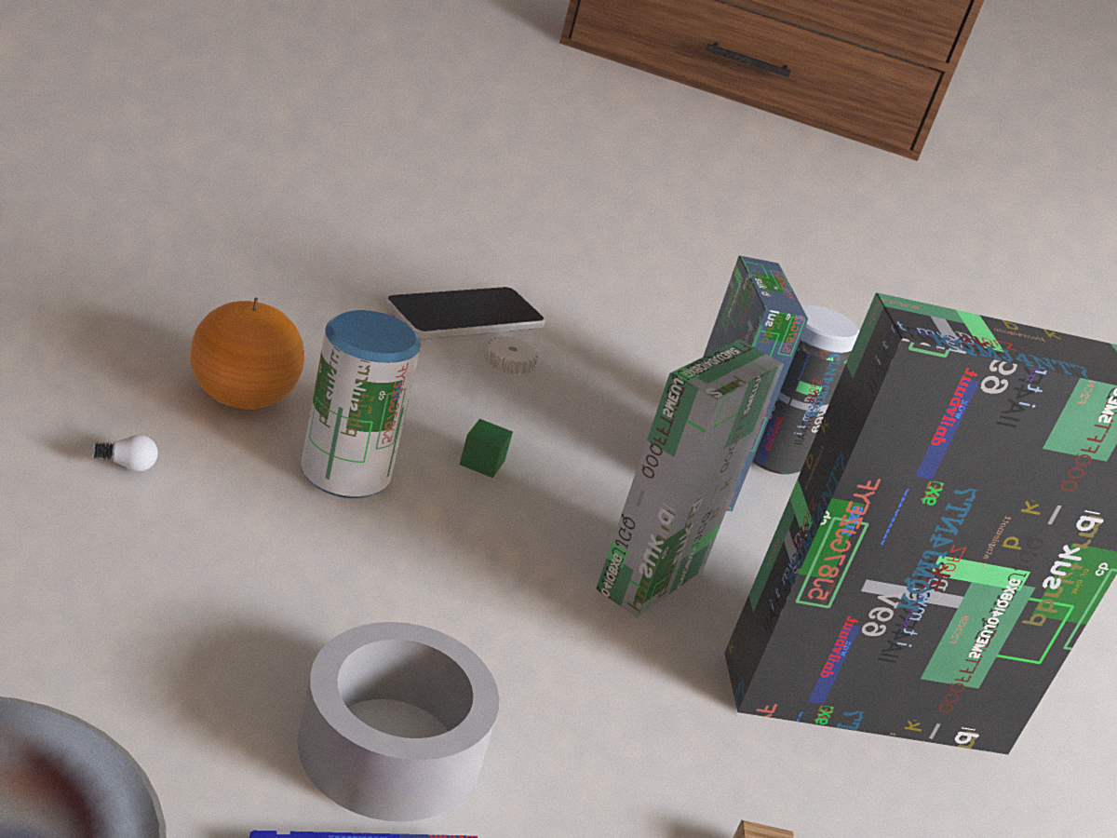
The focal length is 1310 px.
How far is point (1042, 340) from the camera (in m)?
0.751
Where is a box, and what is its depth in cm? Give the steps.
Position in the image: (687, 474)
Endpoints: (631, 612), (737, 340)
Apparent size = sqrt((737 - 631)^2 + (612 - 340)^2) = 292 px
Real size: about 20.1 cm
Distance from the camera = focal length * real size / apparent size = 1310 * 20.1 / 292 = 90.2 cm
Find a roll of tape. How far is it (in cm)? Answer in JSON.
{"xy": [384, 761], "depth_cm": 67.9}
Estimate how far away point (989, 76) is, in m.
2.669
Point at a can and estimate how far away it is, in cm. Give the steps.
Position in the image: (359, 403)
Endpoints: (341, 496), (377, 312)
Apparent size = sqrt((377 - 341)^2 + (496 - 312)^2) = 187 px
Real size: about 13.3 cm
Distance from the camera = focal length * real size / apparent size = 1310 * 13.3 / 187 = 93.2 cm
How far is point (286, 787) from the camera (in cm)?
70.5
